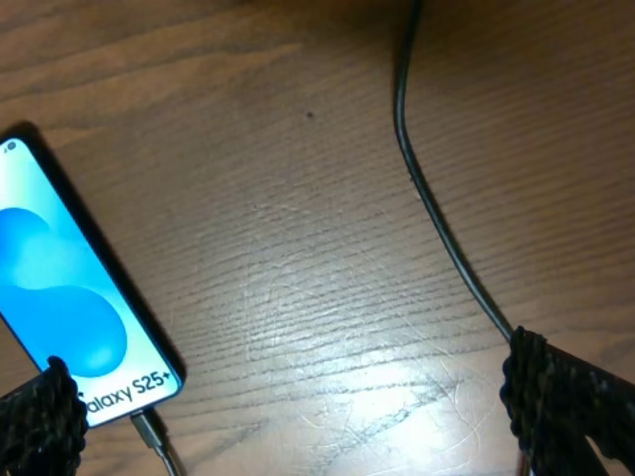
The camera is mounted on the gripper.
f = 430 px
For the spot at (524, 448) versus the spot at (29, 343), the deeper object is the spot at (29, 343).
The additional distance from the camera to the spot at (394, 41), beyond the spot at (613, 442), is 11.9 centimeters.
Looking through the camera, the spot at (259, 304) is about 21.9 centimeters away.
Between the spot at (327, 206) and the spot at (613, 442), the distance is 15.1 centimeters.
The distance from the camera to the spot at (589, 209) is 20.3 centimeters.
The straight-line distance between the spot at (29, 343) and the spot at (524, 448) is 23.9 centimeters.
The camera depth at the spot at (327, 206) is 20.5 centimeters.
The direct distance between the spot at (259, 304) and the spot at (394, 41) works out to 13.8 centimeters.
